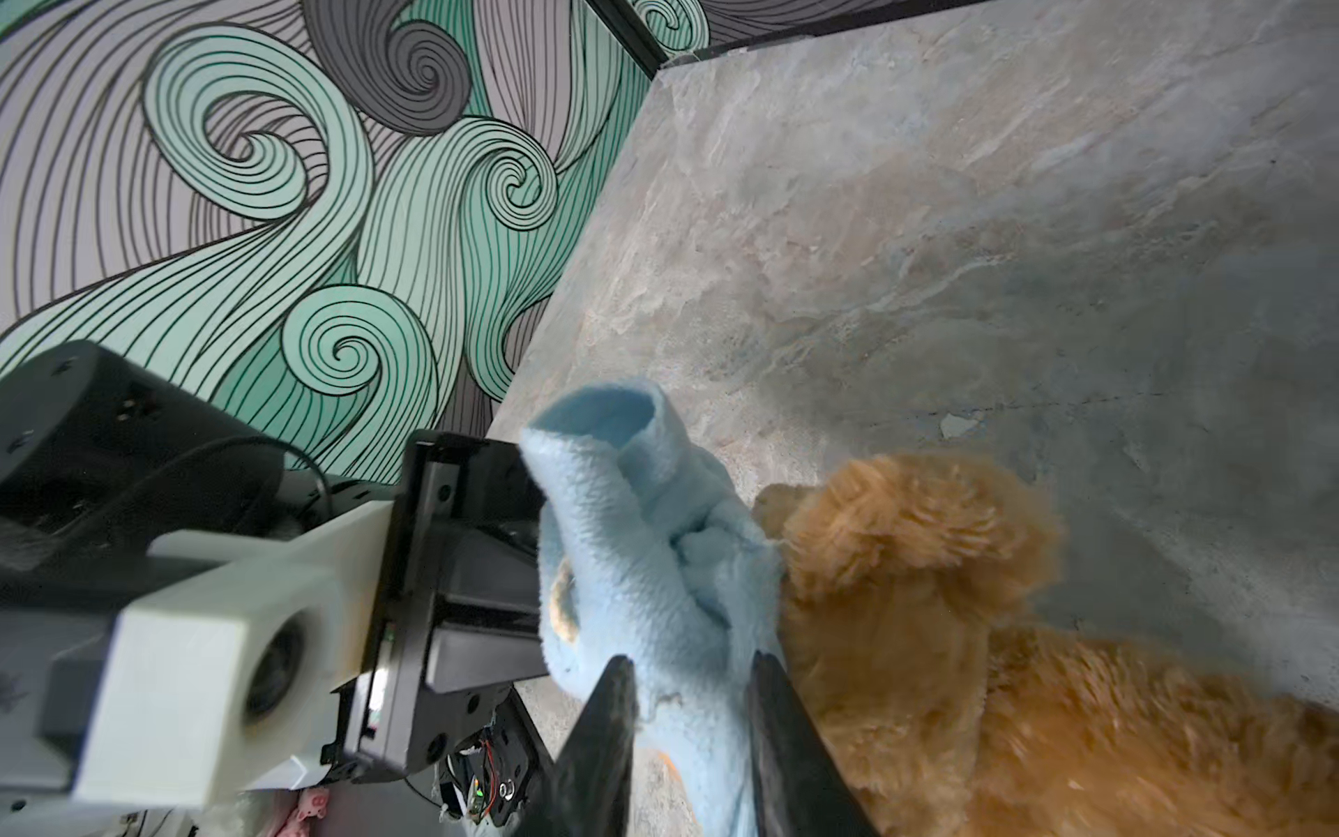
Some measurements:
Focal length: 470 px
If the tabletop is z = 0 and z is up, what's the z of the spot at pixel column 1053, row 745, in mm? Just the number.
113
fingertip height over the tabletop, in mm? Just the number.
244
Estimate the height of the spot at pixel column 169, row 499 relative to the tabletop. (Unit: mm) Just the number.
313
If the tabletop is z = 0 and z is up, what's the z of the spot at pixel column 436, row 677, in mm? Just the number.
247
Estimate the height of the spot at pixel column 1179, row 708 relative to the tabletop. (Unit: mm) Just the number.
103
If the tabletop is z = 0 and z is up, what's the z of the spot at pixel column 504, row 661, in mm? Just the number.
235
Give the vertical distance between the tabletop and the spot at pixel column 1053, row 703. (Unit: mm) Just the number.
113
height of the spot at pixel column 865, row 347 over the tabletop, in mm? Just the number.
0
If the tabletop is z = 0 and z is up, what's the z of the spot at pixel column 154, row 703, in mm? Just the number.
312
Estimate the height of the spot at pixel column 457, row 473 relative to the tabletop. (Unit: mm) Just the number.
250
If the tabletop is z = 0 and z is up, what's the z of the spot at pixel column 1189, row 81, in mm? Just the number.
0
